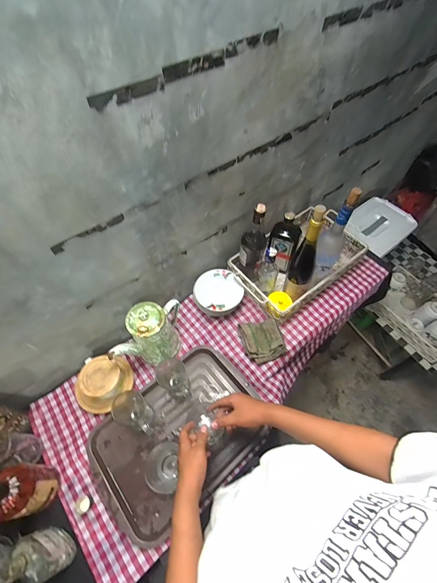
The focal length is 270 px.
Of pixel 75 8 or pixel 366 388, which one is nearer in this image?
pixel 75 8

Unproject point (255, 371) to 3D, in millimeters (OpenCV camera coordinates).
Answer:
(106, 232, 781)

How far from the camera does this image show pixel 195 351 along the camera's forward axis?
0.822 meters

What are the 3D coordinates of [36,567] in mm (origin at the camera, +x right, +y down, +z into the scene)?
(-338, 512, 502)

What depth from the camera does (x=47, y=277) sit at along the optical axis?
537 millimetres

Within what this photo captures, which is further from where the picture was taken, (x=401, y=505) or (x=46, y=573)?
(x=46, y=573)

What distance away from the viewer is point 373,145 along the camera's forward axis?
1060 mm

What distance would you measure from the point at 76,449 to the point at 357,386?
1419 mm

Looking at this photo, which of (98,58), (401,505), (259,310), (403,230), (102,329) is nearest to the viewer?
(401,505)

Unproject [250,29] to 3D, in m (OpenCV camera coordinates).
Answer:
(0.054, -0.439, 0.454)

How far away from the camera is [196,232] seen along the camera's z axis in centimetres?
73.9

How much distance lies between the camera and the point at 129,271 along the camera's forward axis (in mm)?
667

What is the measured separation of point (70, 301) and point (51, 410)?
14.19 inches

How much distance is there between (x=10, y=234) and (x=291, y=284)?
0.692m

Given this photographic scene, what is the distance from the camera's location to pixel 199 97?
0.481 metres

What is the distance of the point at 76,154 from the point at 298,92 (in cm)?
51.6

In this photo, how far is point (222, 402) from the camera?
621 mm

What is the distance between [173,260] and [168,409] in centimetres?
41.9

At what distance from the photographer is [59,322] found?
0.645 meters

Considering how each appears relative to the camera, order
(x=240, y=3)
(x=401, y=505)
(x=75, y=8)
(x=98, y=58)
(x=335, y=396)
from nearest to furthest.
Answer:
(x=401, y=505), (x=75, y=8), (x=98, y=58), (x=240, y=3), (x=335, y=396)

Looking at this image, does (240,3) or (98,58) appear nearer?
(98,58)

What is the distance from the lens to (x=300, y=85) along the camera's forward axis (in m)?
0.614

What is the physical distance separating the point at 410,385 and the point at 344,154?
132.9cm
